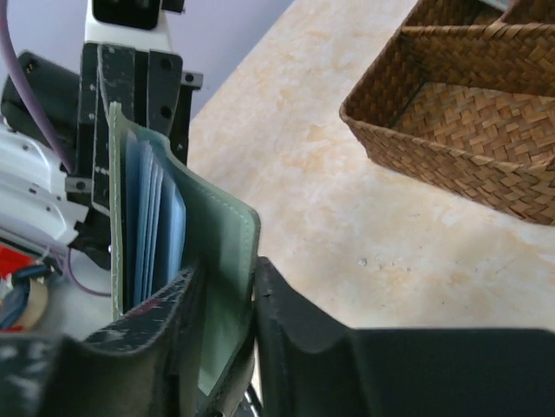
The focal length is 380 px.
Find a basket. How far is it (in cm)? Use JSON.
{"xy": [474, 106], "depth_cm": 35.6}
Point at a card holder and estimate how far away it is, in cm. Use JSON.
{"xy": [221, 221], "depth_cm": 12.3}
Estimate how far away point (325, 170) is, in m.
0.449
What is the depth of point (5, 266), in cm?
87.4
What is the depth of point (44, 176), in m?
0.374
